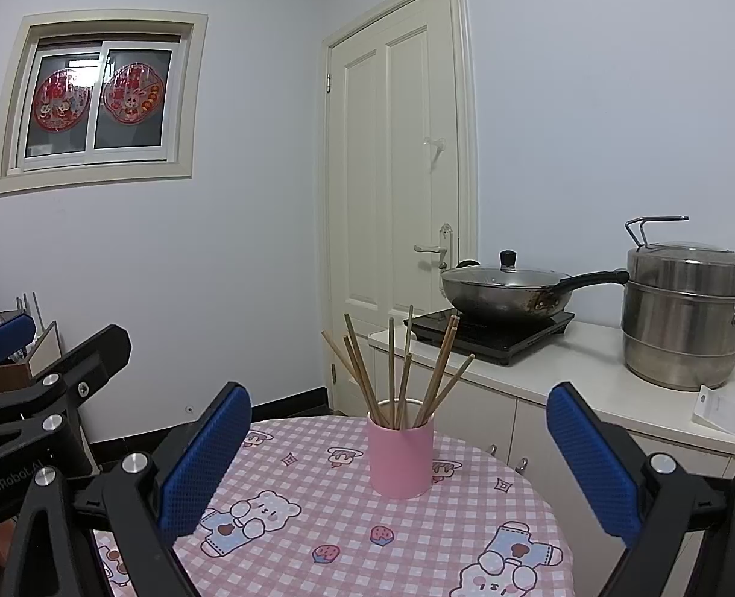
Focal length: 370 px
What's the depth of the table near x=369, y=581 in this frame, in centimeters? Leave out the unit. 29.0
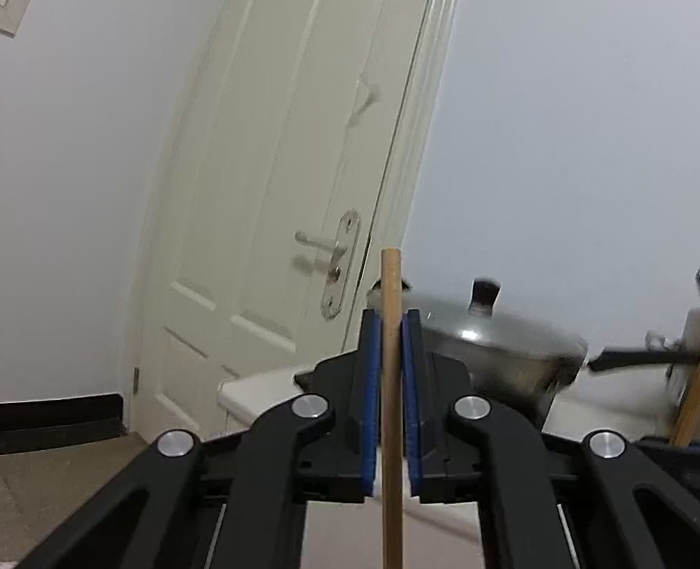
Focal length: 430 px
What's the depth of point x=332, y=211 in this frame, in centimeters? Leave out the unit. 101.4
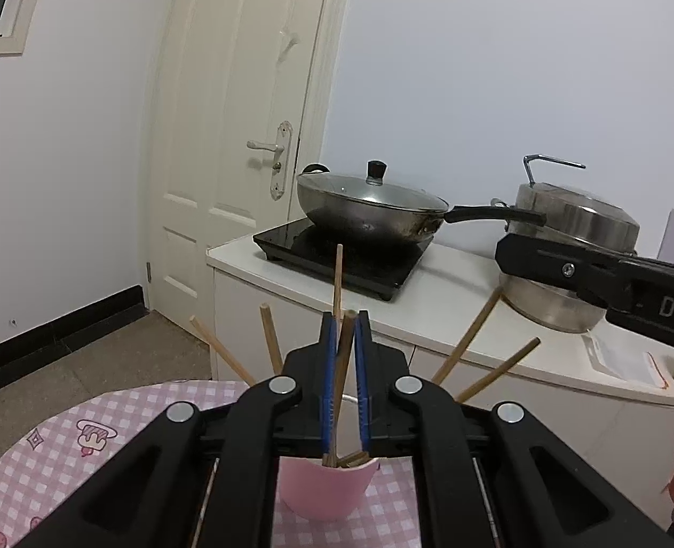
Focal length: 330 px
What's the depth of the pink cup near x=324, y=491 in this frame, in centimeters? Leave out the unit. 21.2
